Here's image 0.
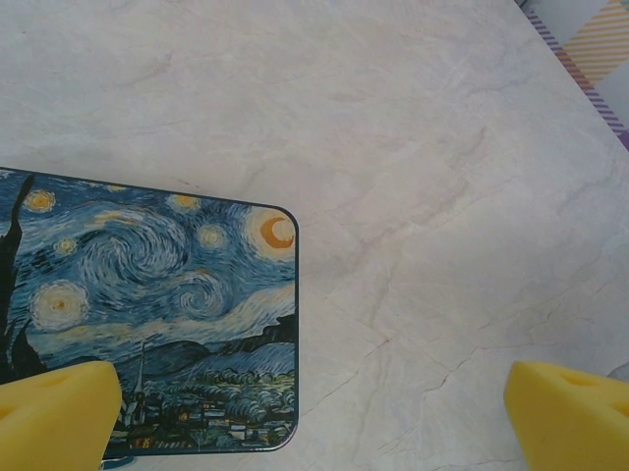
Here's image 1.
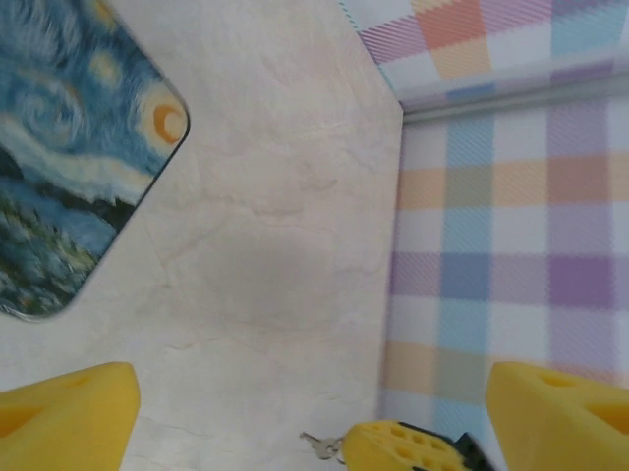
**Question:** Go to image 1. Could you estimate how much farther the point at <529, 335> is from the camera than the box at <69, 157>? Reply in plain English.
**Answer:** By about 47.4 cm.

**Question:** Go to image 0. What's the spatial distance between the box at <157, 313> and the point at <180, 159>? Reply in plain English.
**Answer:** About 16.4 cm, straight-line.

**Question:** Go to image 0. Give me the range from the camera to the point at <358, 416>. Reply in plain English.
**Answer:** Maybe 26.6 cm.

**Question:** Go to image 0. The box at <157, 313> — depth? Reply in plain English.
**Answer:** 18.4 cm, roughly.

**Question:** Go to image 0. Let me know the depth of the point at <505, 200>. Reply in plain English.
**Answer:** 40.8 cm or so.

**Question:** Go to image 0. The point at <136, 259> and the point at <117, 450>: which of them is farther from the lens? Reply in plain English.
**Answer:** The point at <136, 259> is more distant.

